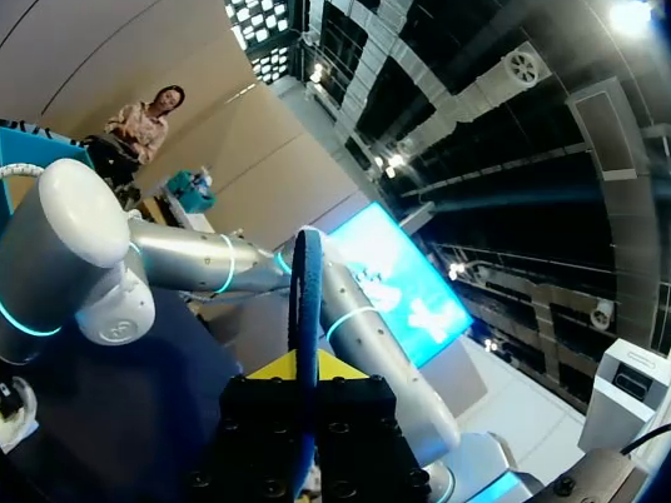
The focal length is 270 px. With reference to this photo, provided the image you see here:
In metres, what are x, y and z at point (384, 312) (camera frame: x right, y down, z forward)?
(0.308, 0.373, 1.589)

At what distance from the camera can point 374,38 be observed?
3.33 m

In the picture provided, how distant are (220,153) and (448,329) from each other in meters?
2.39

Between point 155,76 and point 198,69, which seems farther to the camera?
point 198,69

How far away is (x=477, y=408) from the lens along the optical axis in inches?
76.65

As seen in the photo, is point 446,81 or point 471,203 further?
point 471,203

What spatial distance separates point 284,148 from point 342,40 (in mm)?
3701

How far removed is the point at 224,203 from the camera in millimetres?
2192

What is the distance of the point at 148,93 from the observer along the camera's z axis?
1.53 m

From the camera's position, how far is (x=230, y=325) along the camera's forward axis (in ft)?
7.00

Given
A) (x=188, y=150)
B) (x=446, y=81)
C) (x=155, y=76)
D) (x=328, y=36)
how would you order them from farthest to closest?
(x=328, y=36)
(x=446, y=81)
(x=188, y=150)
(x=155, y=76)

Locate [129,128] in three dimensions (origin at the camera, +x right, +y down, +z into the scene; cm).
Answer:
(-145.3, -89.5, 131.6)

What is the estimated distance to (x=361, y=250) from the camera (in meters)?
1.71

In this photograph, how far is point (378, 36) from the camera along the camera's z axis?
3260 mm

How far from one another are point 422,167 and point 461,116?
1865 millimetres

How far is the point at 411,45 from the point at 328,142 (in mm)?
3759

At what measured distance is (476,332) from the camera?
20.069ft
